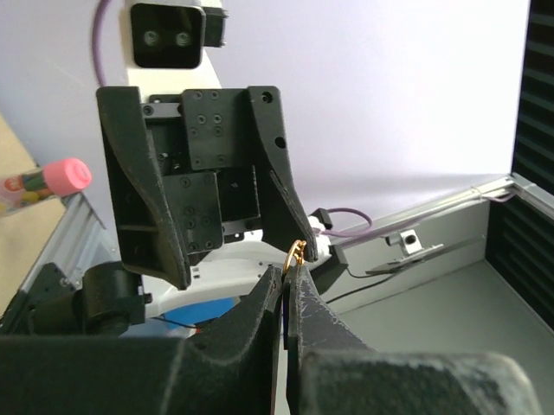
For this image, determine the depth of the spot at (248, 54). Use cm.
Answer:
64.3 centimetres
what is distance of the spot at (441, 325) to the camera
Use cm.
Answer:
299.4 centimetres
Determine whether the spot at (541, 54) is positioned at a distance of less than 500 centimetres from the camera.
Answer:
yes
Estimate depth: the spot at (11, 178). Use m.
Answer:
0.473 metres
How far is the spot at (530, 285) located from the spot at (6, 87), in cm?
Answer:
347.6 centimetres
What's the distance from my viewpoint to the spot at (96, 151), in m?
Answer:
0.697 metres
